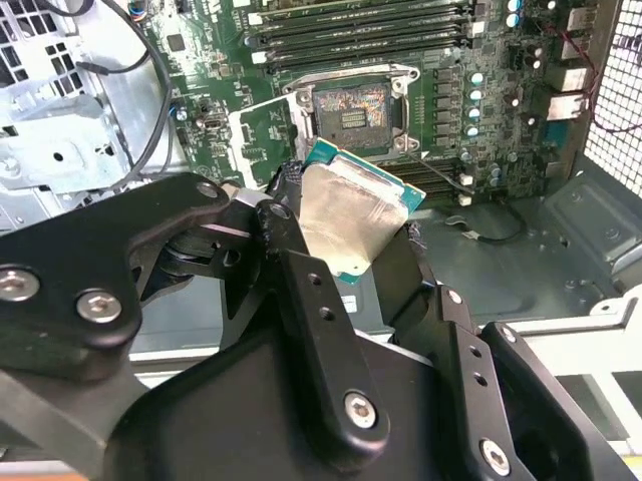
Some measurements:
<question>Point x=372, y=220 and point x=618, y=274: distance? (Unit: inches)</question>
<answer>approximately 7.0 in</answer>
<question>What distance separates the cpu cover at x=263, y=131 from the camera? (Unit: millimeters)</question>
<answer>approximately 321 mm</answer>
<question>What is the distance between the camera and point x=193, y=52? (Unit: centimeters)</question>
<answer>approximately 28.7 cm</answer>
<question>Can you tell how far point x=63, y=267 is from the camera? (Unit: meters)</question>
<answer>approximately 0.063 m</answer>
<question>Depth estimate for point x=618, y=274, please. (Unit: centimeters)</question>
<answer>approximately 22.9 cm</answer>
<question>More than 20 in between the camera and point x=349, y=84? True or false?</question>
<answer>false</answer>
